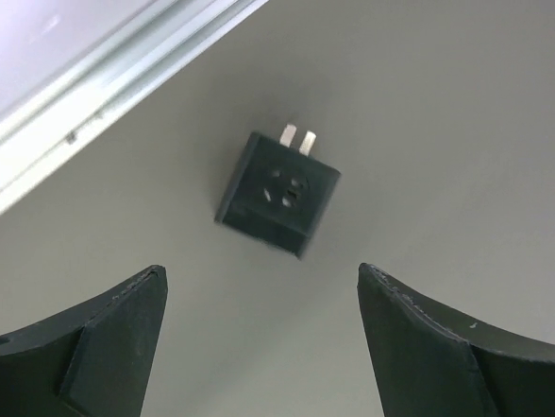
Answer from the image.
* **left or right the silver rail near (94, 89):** Left
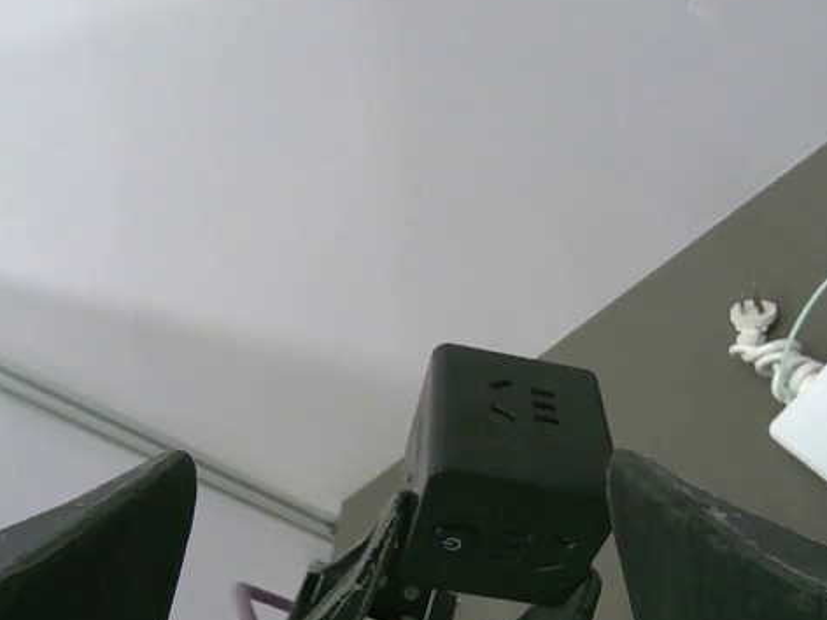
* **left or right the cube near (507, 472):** Right
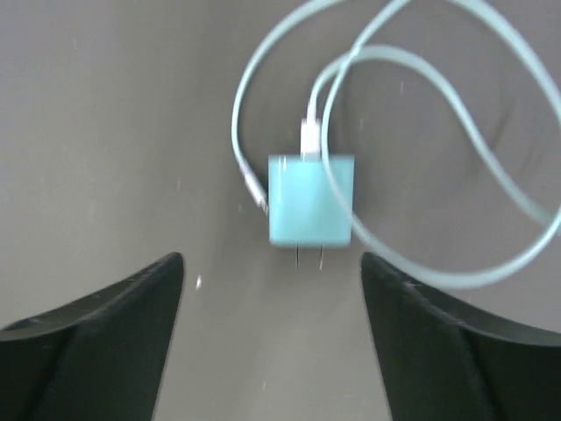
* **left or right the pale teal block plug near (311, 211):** Right
